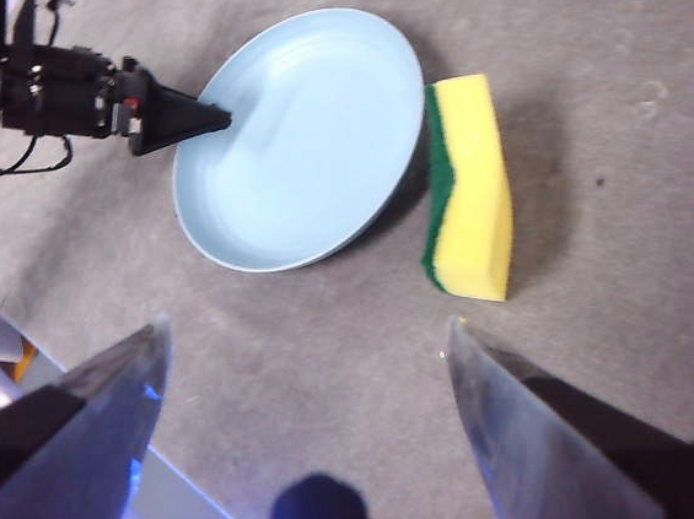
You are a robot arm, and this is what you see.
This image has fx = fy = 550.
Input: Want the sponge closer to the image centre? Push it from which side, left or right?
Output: right
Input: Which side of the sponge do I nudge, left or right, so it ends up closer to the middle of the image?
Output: right
